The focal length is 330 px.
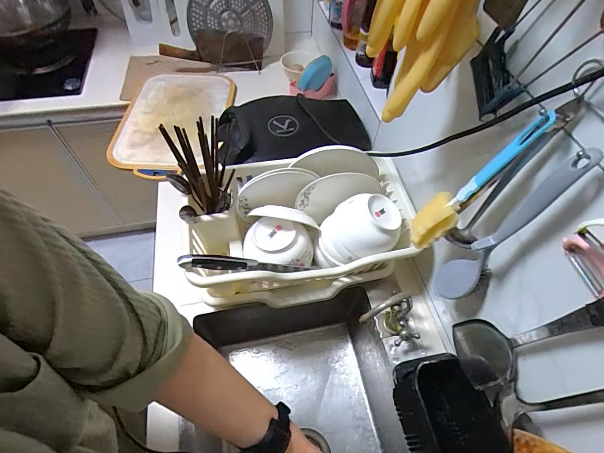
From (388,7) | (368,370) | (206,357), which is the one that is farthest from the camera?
(368,370)

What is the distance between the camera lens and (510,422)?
1.305 ft

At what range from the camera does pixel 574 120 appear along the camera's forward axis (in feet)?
1.043

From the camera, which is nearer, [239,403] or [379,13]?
[379,13]

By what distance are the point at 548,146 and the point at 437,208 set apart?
0.138 metres

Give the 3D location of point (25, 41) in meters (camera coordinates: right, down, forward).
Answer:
(-0.840, -0.562, 0.993)

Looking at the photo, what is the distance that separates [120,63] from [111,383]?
1.381 meters

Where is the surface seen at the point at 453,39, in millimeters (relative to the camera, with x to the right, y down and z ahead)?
(154, -190, 332)

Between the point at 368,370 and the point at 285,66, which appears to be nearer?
the point at 368,370

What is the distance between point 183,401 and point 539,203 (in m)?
0.429

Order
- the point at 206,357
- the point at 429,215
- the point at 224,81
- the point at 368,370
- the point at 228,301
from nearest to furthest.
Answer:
the point at 206,357, the point at 429,215, the point at 228,301, the point at 368,370, the point at 224,81

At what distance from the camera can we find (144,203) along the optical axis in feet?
4.578

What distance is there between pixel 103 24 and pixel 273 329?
1.388 m

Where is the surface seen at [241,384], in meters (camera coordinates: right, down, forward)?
(-0.073, 0.189, 0.392)

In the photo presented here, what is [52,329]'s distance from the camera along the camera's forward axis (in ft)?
0.823

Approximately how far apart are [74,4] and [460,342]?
72.45 inches

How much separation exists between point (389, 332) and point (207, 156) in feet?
1.598

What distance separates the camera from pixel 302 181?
2.035ft

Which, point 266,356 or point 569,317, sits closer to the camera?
point 569,317

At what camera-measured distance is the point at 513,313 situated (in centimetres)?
43.4

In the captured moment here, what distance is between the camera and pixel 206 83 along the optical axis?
1.025 metres

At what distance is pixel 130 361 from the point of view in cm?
30.8

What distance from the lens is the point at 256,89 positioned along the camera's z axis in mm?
1220
